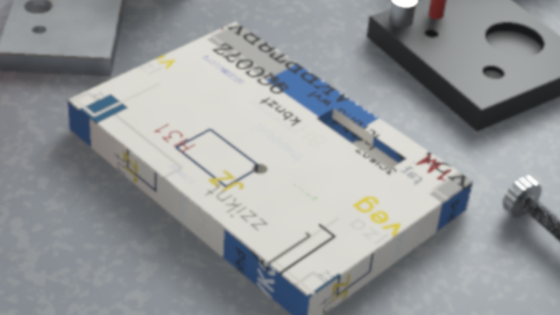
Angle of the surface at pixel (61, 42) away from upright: 90°
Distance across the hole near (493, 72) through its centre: 0.5 in
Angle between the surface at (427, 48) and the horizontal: 0°
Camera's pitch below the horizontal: 41°
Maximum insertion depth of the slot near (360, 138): 0.2 in
